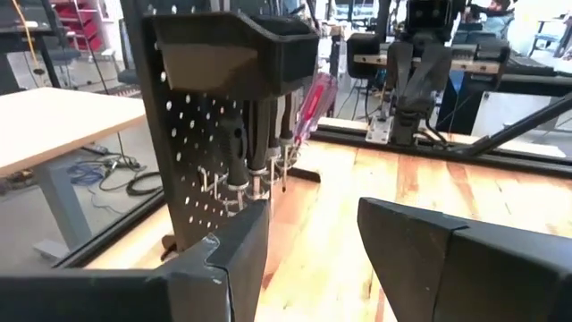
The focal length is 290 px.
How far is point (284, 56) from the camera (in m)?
0.187
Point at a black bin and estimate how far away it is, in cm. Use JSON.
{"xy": [239, 56], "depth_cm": 18.7}
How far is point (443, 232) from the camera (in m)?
0.063
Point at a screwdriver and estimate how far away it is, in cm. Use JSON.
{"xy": [233, 133], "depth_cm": 26.8}
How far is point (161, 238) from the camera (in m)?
0.415
